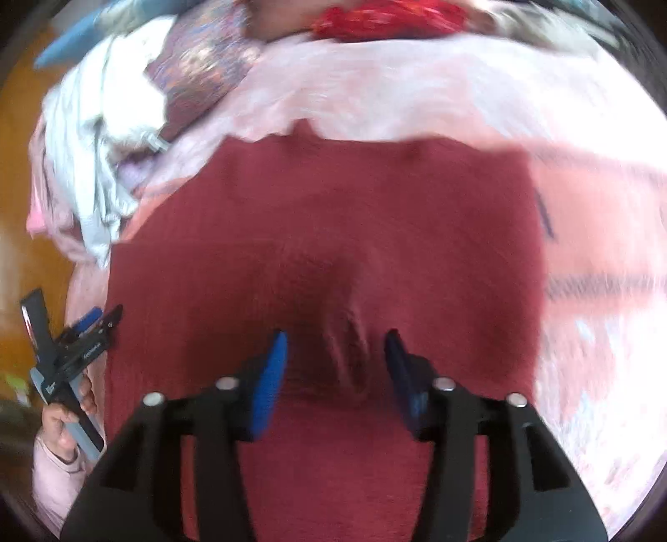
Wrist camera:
Operator: Which of these is closer to the viewer: the sweater at x=334, y=217 or pixel x=403, y=299? Answer in a sentence.
Robot: Between pixel x=403, y=299 and the sweater at x=334, y=217, the nearer to the camera turns out to be pixel x=403, y=299.
Operator: Pixel x=452, y=398 is less than 40 mm from camera, true? True or false?
Robot: false
Operator: How far apart, point to point, are the sweater at x=334, y=217 and pixel x=229, y=477? No need to be exact. Answer in a sentence.
Robot: The sweater at x=334, y=217 and pixel x=229, y=477 are 164 mm apart.
